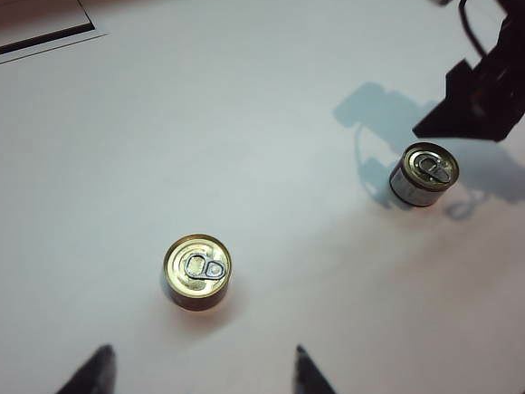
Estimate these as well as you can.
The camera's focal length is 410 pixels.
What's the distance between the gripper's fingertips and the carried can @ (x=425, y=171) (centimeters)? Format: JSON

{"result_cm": 35.7}

